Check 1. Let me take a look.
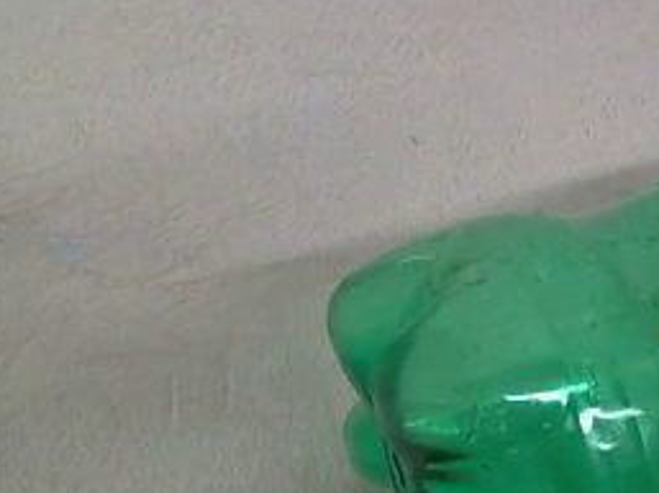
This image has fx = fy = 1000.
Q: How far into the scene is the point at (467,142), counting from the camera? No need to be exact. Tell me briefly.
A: Maybe 22 cm.
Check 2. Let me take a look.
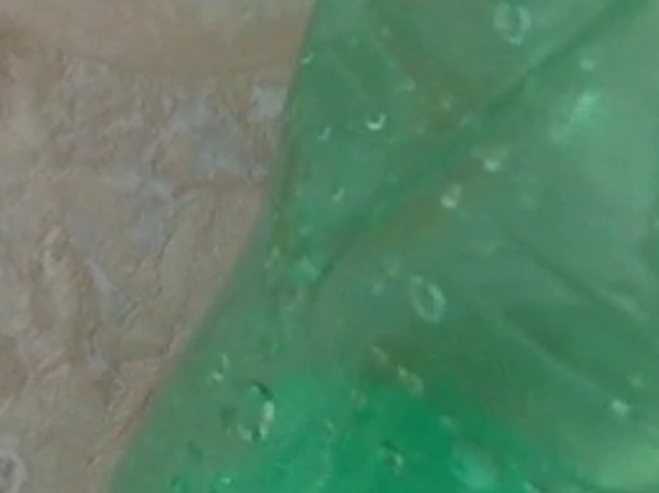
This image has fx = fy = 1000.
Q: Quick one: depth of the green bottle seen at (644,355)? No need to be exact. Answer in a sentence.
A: I'd say 6 cm.
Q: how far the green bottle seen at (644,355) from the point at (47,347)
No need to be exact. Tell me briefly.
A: Straight line: 9 cm.
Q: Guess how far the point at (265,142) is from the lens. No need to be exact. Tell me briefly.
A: Looks like 13 cm.
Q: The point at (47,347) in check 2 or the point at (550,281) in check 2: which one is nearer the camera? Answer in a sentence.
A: Pretty sure it's the point at (550,281) in check 2.
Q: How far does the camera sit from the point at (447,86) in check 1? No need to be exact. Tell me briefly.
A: 24 cm.
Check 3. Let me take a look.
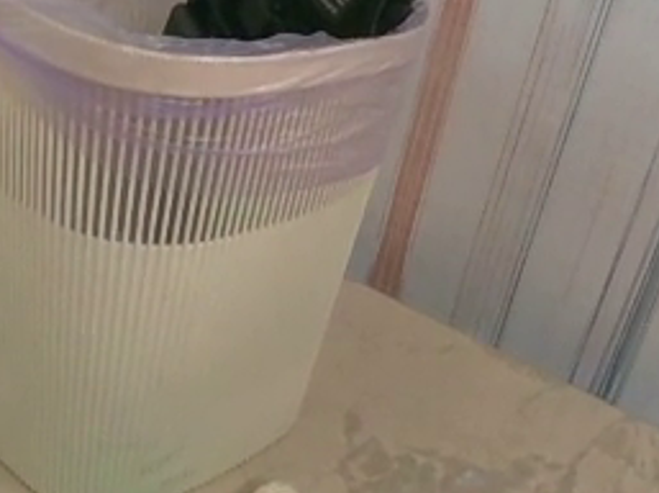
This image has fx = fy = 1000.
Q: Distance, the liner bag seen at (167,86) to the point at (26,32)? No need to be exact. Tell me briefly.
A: ~7 cm
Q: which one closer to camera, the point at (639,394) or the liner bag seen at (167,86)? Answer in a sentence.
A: I'd say the liner bag seen at (167,86).
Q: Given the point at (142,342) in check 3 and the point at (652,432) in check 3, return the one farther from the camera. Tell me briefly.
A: Looks like the point at (652,432) in check 3.
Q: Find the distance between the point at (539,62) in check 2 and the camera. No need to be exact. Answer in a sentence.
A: I'd say 6 cm.
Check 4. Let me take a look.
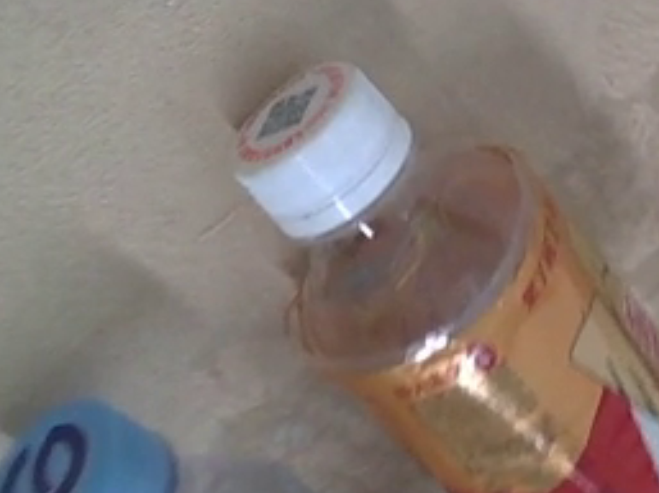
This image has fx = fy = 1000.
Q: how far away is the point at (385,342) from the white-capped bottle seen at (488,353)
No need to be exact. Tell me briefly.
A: Close to 2 cm.
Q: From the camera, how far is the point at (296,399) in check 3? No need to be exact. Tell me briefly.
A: Depth: 65 cm.
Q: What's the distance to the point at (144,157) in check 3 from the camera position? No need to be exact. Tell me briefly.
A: 47 cm.
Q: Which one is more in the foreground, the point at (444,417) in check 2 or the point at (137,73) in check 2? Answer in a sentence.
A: The point at (444,417) in check 2 is the nearer one.
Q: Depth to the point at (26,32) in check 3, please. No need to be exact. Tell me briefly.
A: Estimated at 45 cm.
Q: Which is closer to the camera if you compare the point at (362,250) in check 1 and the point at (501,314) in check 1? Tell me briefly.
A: Closer: the point at (501,314) in check 1
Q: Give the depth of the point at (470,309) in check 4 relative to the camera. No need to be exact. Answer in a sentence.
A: I'd say 18 cm.
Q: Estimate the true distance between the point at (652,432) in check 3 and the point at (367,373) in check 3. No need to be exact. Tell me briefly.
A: Somewhere around 23 cm.
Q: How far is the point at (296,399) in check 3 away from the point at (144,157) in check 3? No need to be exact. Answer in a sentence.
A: The distance is about 24 cm.
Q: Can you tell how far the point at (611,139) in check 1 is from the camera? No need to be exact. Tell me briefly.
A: Around 22 cm.
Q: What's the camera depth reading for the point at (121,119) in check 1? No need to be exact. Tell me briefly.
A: Somewhere near 23 cm.
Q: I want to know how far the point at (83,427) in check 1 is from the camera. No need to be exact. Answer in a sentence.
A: The point at (83,427) in check 1 sits about 18 cm away.
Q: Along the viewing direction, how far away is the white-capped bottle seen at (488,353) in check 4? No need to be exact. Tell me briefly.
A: Maybe 18 cm.
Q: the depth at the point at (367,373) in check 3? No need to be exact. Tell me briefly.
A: Somewhere near 77 cm.
